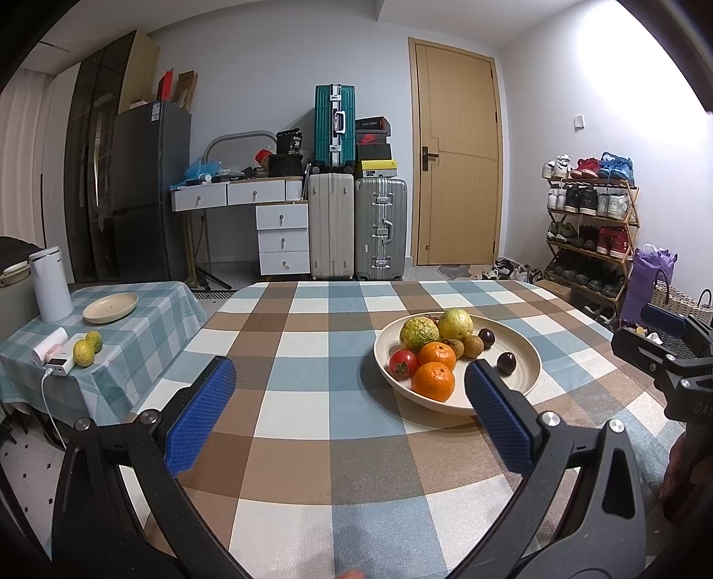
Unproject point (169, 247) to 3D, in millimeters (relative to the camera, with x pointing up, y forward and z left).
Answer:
(258, 1854, 1438)

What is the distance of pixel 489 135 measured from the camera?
2443 millimetres

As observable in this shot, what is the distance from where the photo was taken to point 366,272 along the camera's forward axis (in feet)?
6.655

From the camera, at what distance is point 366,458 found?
0.627 ft

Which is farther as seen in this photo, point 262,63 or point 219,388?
point 262,63

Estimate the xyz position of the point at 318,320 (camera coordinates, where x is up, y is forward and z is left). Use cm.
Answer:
(-6.6, 43.7, 4.8)

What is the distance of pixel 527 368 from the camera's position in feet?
0.869

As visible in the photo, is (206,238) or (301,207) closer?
(301,207)

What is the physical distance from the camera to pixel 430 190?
254.7 centimetres

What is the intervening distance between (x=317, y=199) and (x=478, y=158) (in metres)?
1.884

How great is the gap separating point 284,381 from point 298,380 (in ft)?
0.054

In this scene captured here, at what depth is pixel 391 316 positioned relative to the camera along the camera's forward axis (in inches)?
17.70

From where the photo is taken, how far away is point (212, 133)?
2.074 m

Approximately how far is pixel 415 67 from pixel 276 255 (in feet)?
7.627

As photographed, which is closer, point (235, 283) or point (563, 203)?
point (563, 203)

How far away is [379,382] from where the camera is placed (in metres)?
0.290

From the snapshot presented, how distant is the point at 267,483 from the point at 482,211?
3.090 m

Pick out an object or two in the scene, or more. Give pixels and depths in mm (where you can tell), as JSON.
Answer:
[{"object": "empty dish", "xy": [110, 307]}, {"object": "checked table", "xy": [312, 419], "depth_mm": 235}, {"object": "white kettle", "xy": [50, 285]}]
